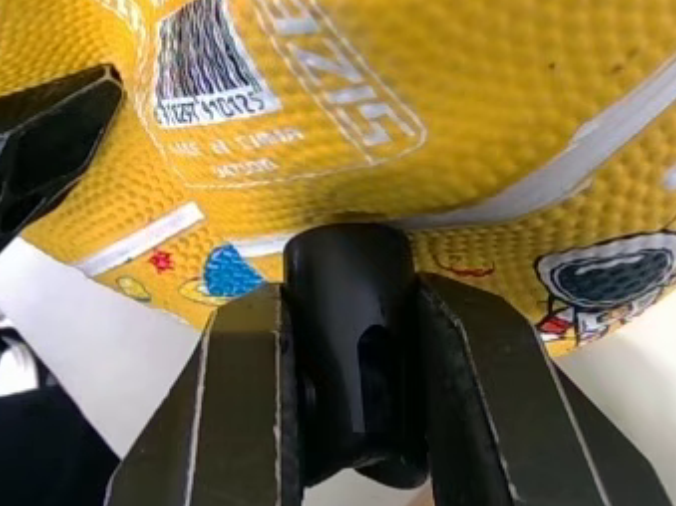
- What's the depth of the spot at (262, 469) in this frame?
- 0.06 metres
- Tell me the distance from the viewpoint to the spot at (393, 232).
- 0.10 metres
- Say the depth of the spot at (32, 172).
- 0.13 metres
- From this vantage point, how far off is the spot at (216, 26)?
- 0.08 metres
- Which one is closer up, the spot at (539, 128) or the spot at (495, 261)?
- The spot at (539, 128)
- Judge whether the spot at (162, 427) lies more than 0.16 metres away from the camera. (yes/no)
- No
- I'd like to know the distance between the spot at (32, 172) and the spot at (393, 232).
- 0.07 metres
